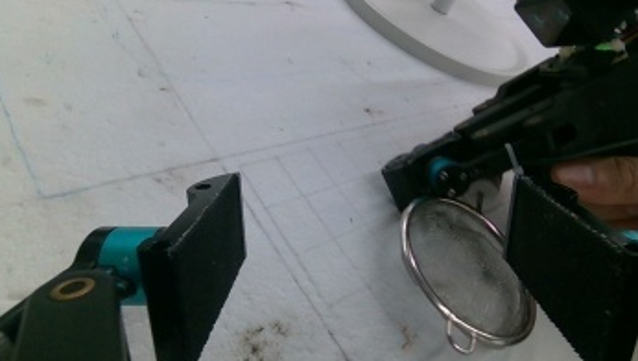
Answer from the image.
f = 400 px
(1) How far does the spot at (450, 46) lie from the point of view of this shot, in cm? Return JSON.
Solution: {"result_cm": 33.4}
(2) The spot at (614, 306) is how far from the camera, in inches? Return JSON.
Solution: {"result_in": 2.6}
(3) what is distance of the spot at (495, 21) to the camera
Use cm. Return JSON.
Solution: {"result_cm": 43.6}
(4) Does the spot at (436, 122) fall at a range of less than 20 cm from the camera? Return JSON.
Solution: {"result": false}
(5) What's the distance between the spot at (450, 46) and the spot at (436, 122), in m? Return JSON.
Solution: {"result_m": 0.107}
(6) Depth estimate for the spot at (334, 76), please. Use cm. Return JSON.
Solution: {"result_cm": 25.6}
